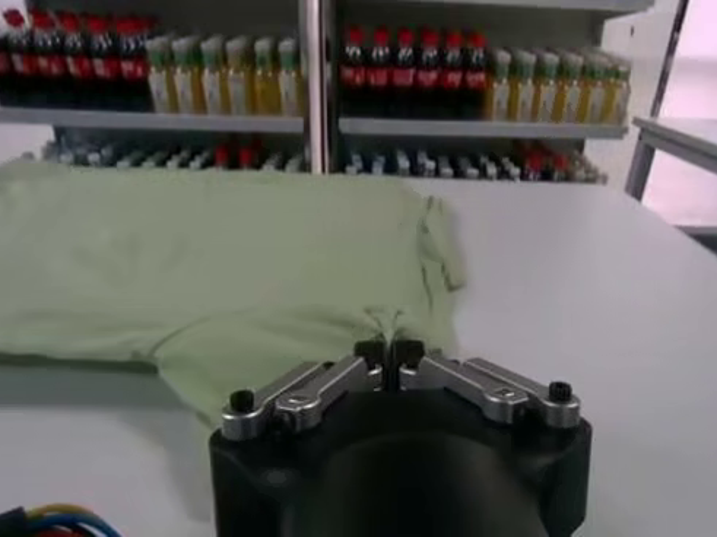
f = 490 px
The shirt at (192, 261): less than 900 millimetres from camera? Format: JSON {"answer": true}
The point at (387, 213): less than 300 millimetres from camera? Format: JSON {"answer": false}
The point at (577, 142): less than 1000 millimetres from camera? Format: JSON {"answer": false}
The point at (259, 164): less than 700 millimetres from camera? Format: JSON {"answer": false}
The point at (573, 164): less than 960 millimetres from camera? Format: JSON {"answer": false}
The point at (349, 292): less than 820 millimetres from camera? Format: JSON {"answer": true}
